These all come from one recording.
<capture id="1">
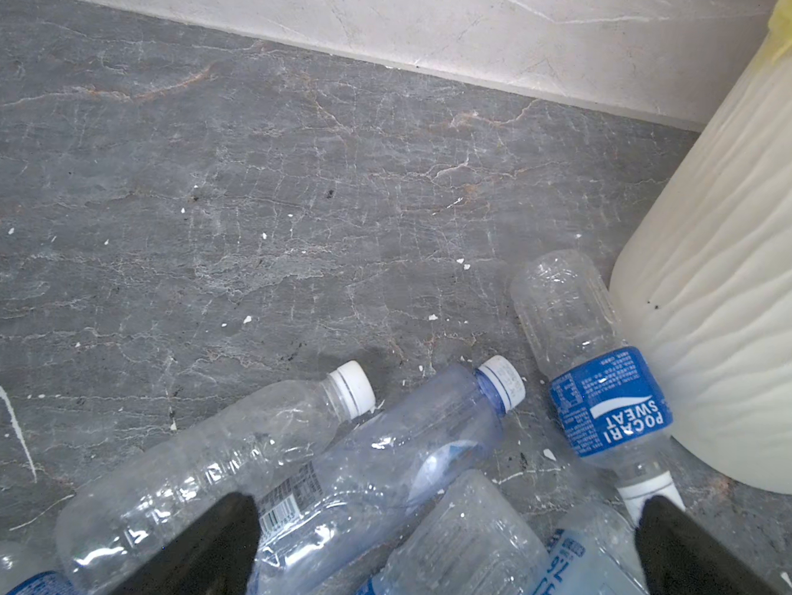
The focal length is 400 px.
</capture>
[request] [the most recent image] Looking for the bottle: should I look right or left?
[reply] Left
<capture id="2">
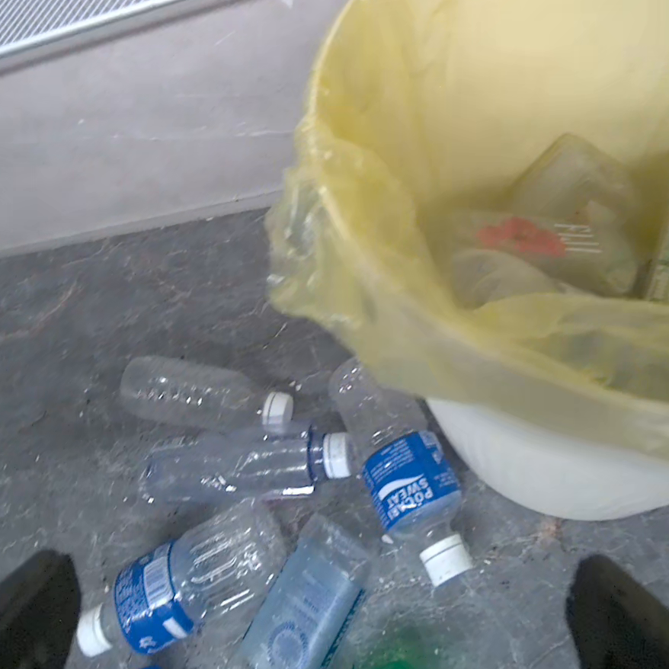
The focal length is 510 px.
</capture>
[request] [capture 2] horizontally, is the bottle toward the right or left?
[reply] Left
